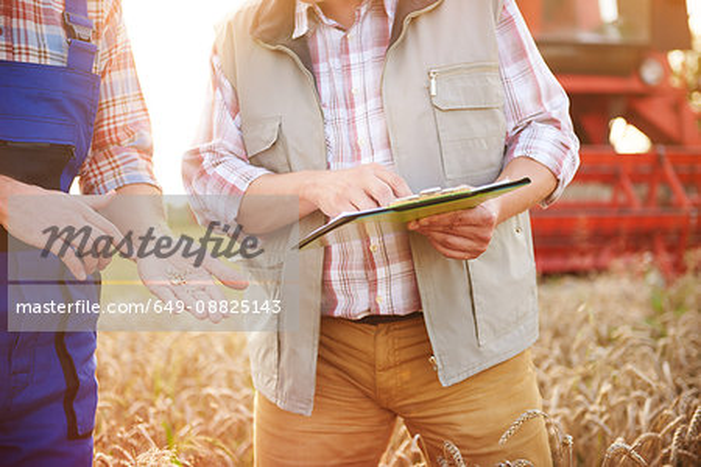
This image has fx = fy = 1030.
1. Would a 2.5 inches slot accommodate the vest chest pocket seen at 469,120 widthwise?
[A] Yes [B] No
B
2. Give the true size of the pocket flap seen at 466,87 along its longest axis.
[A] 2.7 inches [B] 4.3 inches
B
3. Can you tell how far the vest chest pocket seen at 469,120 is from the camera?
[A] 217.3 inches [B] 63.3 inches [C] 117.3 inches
B
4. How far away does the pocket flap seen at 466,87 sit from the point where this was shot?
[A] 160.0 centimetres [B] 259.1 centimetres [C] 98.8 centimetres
A
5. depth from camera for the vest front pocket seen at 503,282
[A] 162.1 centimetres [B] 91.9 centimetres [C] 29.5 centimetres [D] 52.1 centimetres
A
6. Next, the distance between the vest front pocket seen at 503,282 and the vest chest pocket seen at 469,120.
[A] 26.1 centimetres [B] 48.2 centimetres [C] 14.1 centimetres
A
